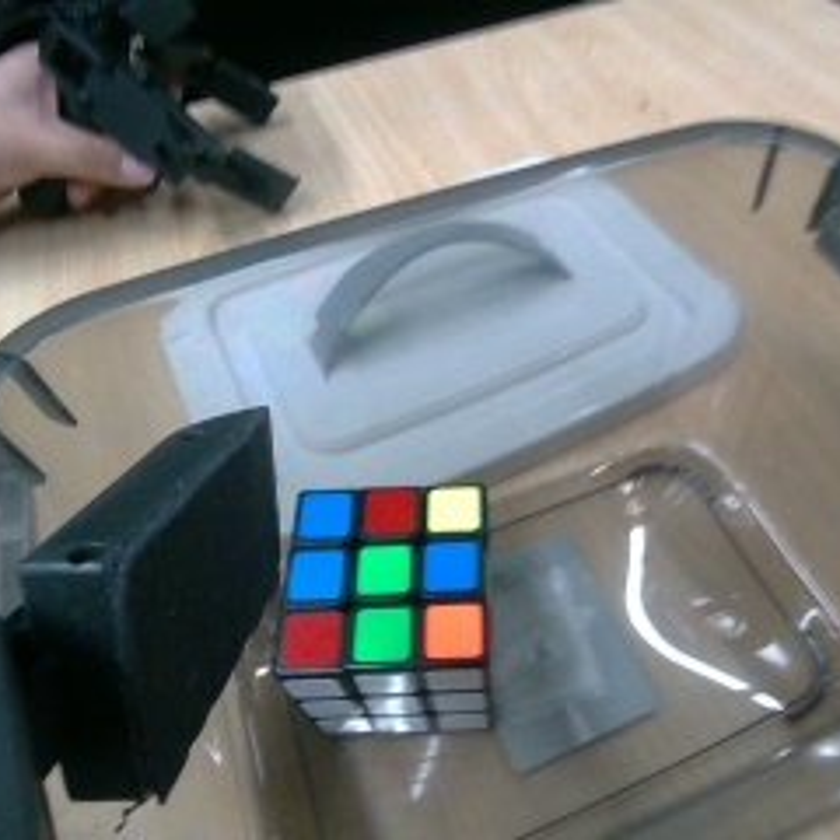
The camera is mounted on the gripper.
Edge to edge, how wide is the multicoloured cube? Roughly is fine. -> 53 mm
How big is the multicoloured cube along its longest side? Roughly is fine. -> 75 mm
